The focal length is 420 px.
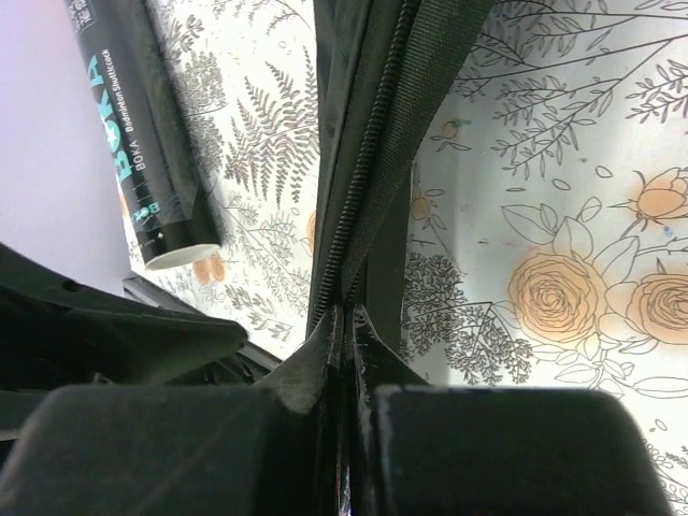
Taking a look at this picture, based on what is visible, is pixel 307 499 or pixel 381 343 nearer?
pixel 307 499

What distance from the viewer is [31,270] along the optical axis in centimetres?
18.3

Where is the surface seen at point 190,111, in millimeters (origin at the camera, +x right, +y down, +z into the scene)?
(-145, -139, 386)

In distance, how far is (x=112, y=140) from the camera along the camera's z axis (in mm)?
365

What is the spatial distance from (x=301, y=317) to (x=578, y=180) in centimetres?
21.5

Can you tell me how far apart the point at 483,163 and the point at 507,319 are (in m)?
0.07

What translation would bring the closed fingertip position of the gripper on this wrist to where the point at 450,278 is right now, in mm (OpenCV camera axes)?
(54, -11, 64)

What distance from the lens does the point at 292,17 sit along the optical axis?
0.853 ft

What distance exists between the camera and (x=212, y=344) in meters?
0.20

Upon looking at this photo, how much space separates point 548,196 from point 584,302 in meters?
0.04

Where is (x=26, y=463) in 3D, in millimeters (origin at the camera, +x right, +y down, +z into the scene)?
(-24, 15, 30)

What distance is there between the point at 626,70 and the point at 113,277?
0.72m

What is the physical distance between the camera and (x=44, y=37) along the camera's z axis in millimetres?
557

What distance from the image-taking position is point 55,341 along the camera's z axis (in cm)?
19.0

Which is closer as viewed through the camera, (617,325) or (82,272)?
(617,325)

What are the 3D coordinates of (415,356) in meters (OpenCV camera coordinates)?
(0.039, 0.054, 0.241)

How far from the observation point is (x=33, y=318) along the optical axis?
7.10 inches

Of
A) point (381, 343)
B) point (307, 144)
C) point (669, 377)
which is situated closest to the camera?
point (381, 343)

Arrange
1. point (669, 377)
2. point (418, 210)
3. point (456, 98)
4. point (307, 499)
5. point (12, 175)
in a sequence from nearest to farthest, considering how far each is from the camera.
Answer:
point (307, 499) < point (669, 377) < point (456, 98) < point (418, 210) < point (12, 175)

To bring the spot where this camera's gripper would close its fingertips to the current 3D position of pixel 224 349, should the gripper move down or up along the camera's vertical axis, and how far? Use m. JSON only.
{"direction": "down", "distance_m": 0.023}

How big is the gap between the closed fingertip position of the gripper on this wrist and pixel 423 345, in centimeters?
10.0

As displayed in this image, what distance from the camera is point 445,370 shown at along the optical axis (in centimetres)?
22.7

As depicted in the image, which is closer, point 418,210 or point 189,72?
point 418,210

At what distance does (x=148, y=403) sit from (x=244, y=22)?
1.073 feet

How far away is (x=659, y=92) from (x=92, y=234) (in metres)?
0.71

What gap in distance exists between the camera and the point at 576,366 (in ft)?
0.57

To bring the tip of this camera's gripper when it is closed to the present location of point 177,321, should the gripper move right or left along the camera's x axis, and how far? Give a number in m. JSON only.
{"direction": "left", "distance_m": 0.076}
